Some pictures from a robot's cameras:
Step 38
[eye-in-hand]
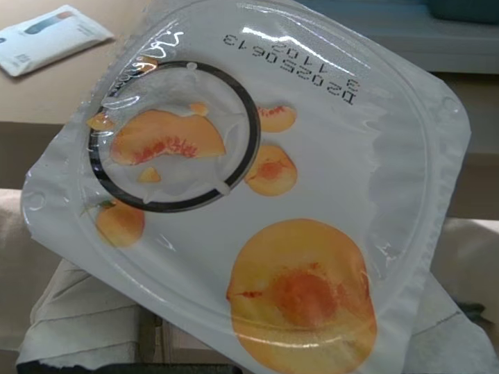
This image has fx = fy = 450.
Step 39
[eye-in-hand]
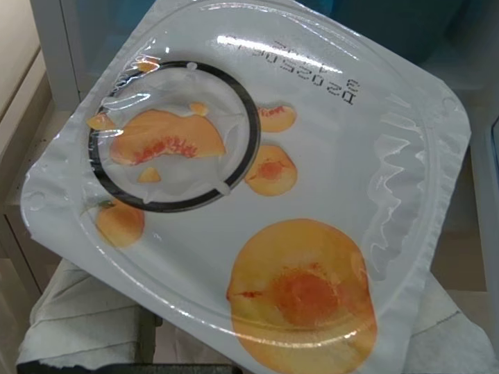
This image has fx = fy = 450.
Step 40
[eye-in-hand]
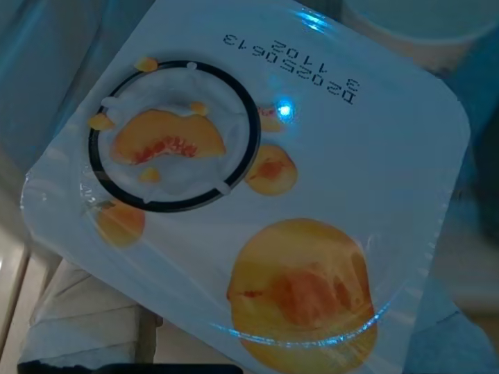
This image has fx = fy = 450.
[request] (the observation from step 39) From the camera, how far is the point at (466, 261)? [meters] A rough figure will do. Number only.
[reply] 0.39
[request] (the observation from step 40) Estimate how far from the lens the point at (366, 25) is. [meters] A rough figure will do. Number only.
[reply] 0.22
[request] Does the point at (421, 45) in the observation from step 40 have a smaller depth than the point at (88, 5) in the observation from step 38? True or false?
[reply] True.
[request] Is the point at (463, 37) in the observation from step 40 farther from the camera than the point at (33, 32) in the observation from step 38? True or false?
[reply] False.
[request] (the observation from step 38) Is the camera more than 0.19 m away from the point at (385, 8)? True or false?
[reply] True.
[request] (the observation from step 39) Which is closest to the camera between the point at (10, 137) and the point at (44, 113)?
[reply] point at (10, 137)
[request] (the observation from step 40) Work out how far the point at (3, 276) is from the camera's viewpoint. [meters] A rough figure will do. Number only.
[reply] 0.30
